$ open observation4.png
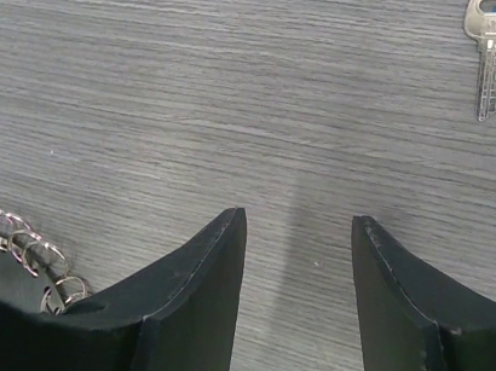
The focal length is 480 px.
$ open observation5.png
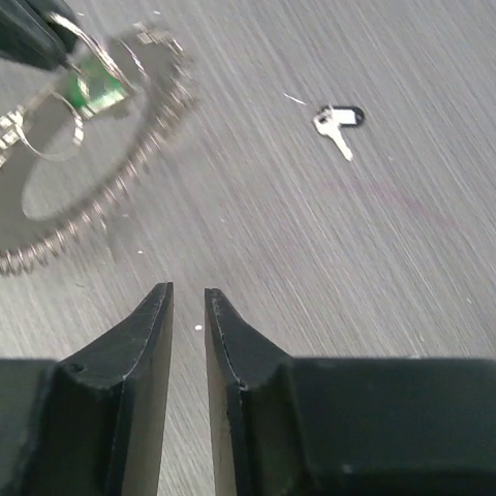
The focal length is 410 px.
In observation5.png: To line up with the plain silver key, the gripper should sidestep right.
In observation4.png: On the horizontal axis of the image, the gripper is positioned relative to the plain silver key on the left.
